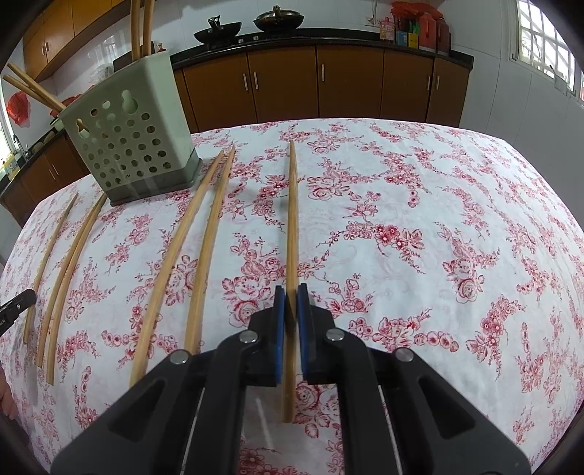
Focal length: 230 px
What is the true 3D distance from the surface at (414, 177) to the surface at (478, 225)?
8.3 centimetres
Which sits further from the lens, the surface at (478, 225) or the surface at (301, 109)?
The surface at (301, 109)
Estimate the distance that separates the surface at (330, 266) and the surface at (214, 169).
16.5 centimetres
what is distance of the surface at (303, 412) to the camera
8.8 centimetres
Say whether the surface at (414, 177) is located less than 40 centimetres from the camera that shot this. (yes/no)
Yes
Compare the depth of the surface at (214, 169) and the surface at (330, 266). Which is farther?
The surface at (214, 169)
